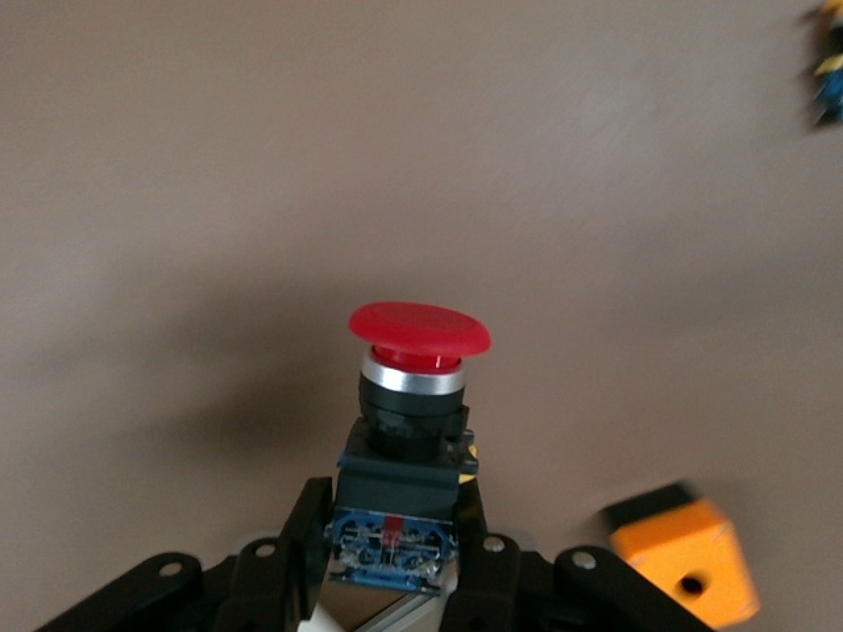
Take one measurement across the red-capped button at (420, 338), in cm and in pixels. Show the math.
Physical size ≈ 3.6 cm
Edges: (352, 331), (488, 345)
Apparent size = √((488 - 352)² + (345 - 331)²) = 137 px
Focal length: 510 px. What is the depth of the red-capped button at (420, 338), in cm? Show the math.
Distance = focal length × physical size / apparent size = 510 × 3.6 / 137 = 13.4 cm
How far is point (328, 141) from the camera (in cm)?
36.3
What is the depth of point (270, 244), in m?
0.379
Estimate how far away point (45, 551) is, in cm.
43.2
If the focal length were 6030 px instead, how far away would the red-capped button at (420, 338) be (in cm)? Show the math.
Distance = focal length × physical size / apparent size = 6030 × 3.6 / 137 = 158.5 cm
